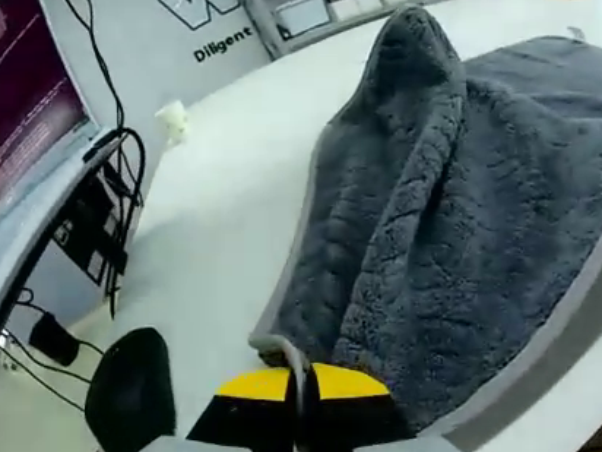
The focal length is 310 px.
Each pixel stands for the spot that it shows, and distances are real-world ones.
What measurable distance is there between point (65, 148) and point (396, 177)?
0.313 m

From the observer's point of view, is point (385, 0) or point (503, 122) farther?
point (385, 0)

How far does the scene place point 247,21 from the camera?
226.0 cm

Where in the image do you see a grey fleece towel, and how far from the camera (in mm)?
(481, 215), 157 mm

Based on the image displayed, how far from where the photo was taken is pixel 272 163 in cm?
34.4

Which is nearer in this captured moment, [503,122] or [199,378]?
[199,378]

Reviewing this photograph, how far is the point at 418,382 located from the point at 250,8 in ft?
9.464

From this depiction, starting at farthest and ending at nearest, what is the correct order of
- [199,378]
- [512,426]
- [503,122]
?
[503,122] → [199,378] → [512,426]

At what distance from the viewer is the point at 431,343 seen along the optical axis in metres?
0.122

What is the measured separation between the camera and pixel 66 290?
6.125 ft

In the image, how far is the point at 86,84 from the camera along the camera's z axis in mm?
2165

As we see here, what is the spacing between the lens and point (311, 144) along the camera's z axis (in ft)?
1.119

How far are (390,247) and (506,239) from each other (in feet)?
0.221

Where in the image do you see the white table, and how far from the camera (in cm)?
[211, 215], 31.4 cm

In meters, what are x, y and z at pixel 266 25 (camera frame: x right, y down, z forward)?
(-0.265, -1.578, 2.065)

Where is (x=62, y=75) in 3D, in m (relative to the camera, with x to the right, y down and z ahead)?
(-0.228, -0.145, 0.204)

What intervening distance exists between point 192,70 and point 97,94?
96.0cm

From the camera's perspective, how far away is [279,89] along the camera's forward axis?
0.611 metres

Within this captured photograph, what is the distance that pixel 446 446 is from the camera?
0.177ft
